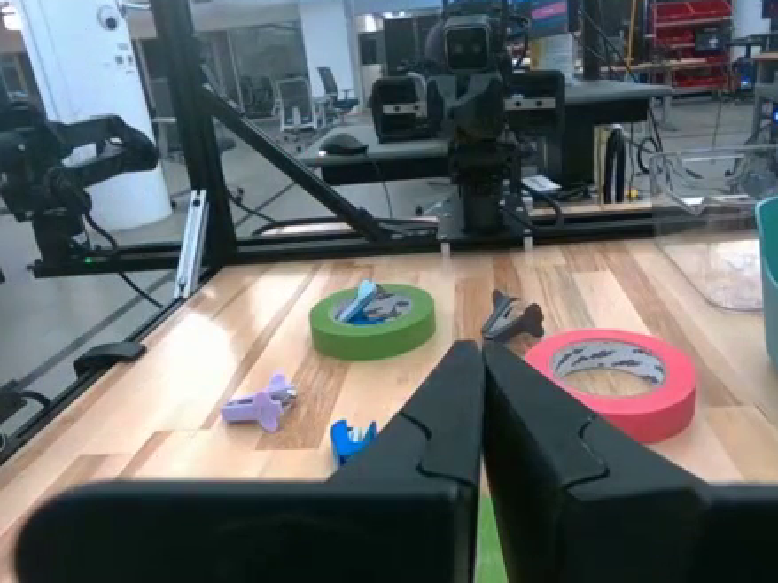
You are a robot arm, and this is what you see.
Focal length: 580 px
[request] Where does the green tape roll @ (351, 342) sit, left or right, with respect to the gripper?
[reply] Left
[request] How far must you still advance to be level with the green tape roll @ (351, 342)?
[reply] 35.4 cm
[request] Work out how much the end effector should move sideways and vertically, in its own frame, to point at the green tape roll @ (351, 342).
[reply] Left 7.8 cm, down 18.5 cm
